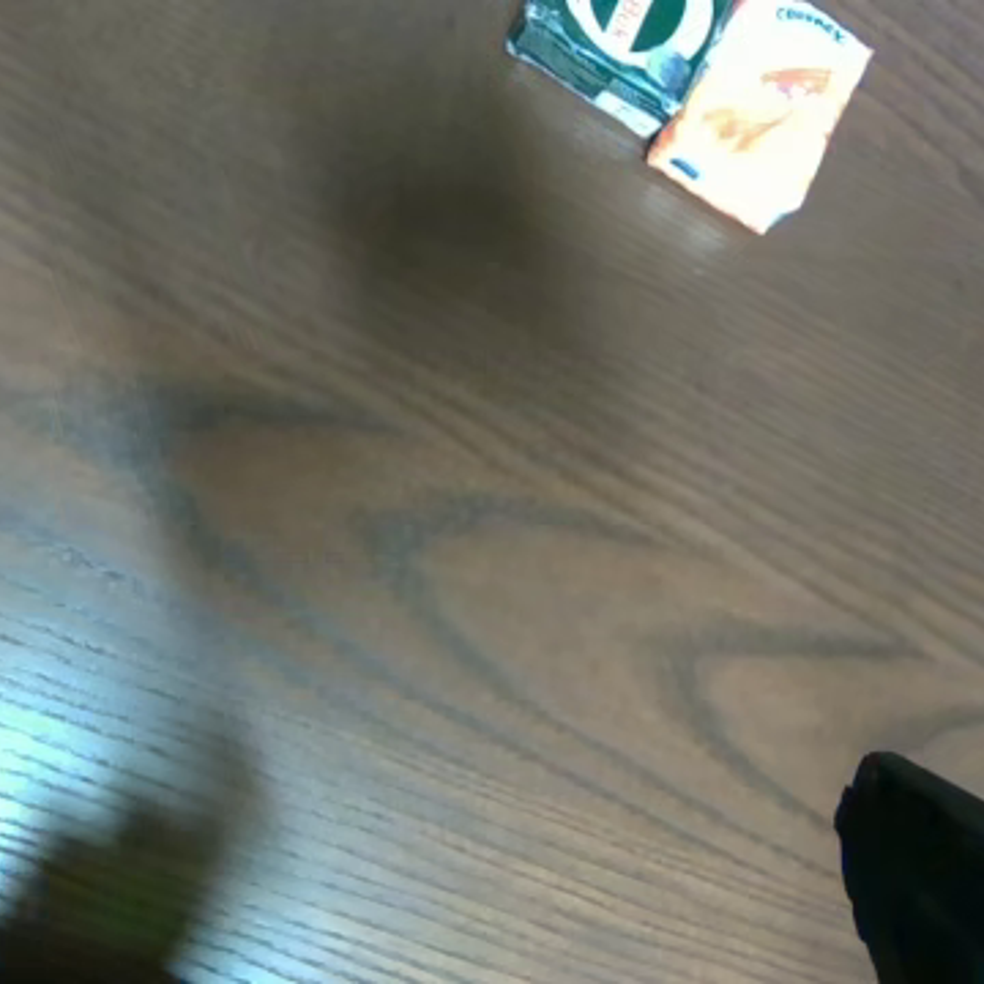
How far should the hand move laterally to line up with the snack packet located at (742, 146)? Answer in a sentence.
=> The side offset from the fingertips to the snack packet located at (742, 146) works out to 11.4 centimeters right.
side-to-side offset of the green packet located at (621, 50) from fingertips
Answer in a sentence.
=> Lining my fingers up with the green packet located at (621, 50) takes a sideways move of 7.2 centimeters right.
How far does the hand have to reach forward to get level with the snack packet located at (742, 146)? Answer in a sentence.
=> In the gripper's forward direction, the gap from the tips to the snack packet located at (742, 146) measures 24.9 centimeters.
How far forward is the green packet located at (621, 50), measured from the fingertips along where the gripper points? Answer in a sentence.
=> The approach depth from the fingertips to the green packet located at (621, 50) is about 25.6 centimeters.
